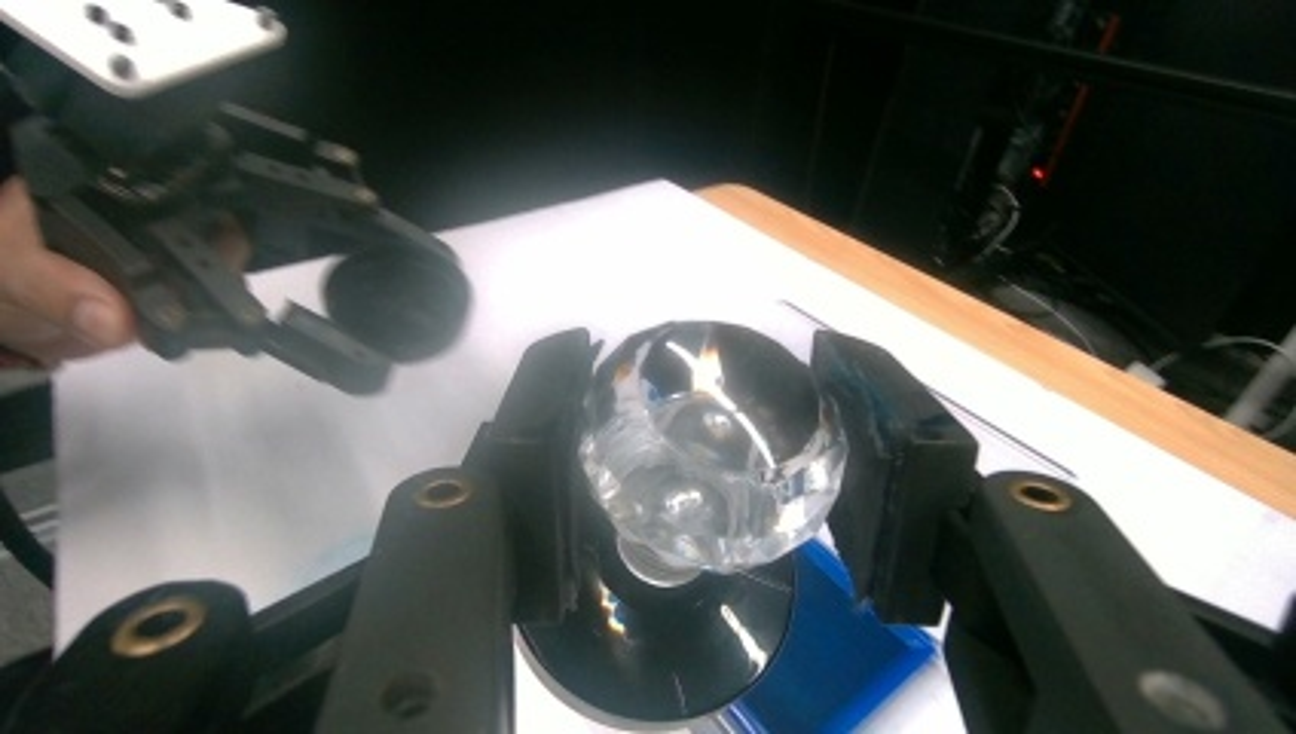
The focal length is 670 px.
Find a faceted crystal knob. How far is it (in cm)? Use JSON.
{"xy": [713, 441], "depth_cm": 8.9}
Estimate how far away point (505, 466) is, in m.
0.076
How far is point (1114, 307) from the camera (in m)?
1.699
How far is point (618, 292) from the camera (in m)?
0.482
